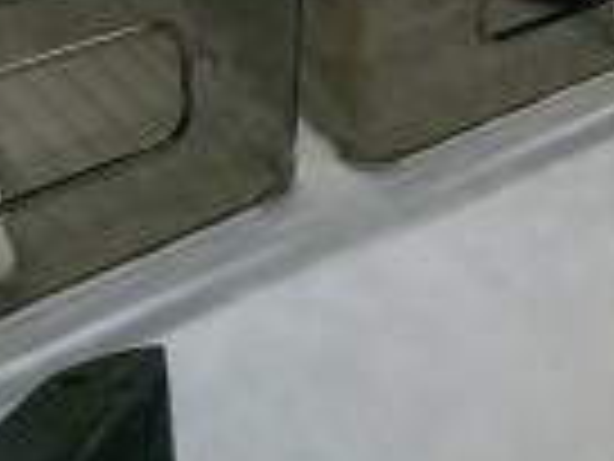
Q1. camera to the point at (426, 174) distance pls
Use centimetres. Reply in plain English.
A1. It's 27 centimeters away.

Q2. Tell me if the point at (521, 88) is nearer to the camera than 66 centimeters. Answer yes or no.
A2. yes

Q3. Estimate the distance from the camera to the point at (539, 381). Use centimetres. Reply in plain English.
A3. Looks like 22 centimeters.

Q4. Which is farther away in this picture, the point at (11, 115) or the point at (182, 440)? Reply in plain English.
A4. The point at (11, 115) is farther.

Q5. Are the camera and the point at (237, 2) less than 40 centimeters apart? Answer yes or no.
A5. yes

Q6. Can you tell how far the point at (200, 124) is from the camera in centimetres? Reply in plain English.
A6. About 23 centimeters from the camera.

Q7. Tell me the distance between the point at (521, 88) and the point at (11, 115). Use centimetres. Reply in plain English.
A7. Estimated: 14 centimeters.

